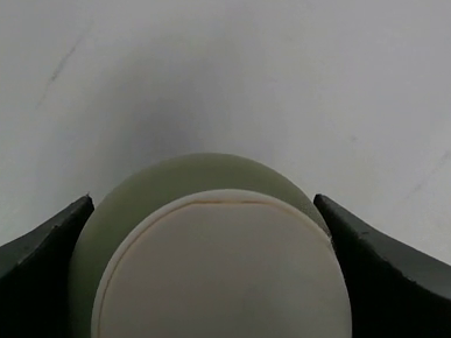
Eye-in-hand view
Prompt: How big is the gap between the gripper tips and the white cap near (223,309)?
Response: I'd put it at 2.8 in.

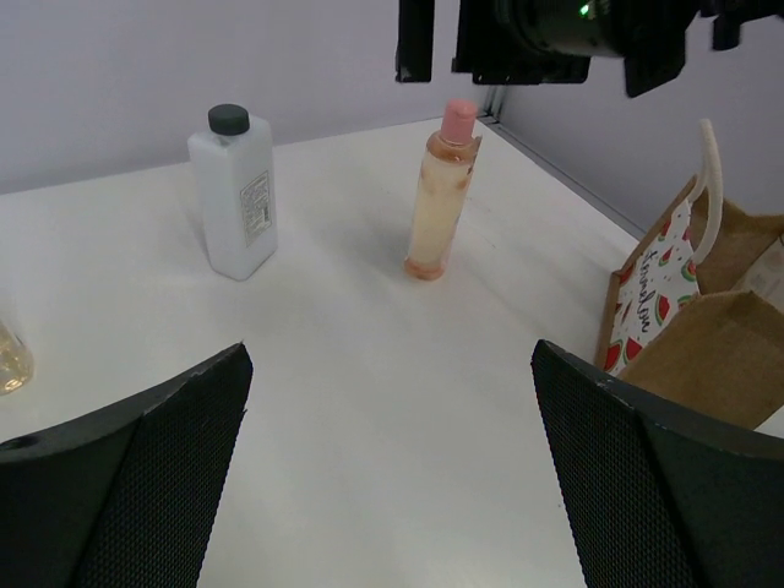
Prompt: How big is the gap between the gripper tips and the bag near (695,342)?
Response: I'd put it at 14.6 in.

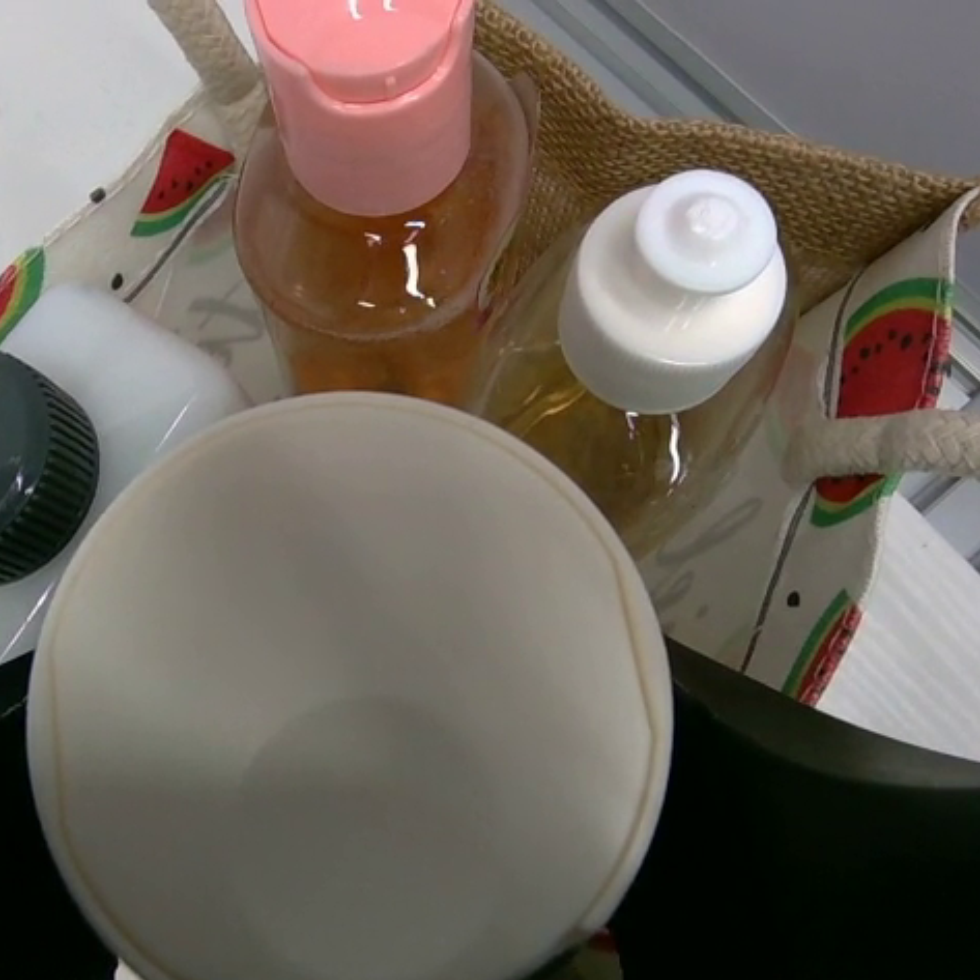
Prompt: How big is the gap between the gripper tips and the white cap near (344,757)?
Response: I'd put it at 2.9 in.

